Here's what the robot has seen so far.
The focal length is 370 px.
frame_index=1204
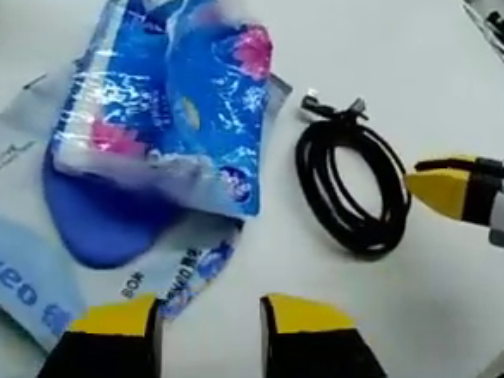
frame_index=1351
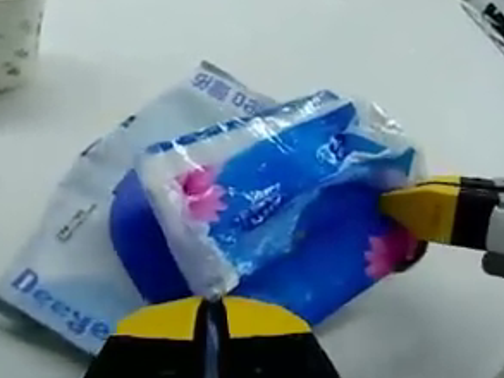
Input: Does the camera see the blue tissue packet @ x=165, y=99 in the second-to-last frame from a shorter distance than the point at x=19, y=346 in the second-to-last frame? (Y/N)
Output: N
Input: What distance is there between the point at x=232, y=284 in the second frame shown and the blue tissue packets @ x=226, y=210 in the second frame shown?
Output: Roughly 3.5 cm.
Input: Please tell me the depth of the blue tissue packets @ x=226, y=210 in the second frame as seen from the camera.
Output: Somewhere near 14.4 cm.
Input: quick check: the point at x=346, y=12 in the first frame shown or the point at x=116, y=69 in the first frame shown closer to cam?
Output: That would be the point at x=116, y=69 in the first frame shown.
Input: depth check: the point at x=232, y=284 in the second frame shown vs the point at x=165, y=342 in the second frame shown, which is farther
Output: The point at x=232, y=284 in the second frame shown is farther.
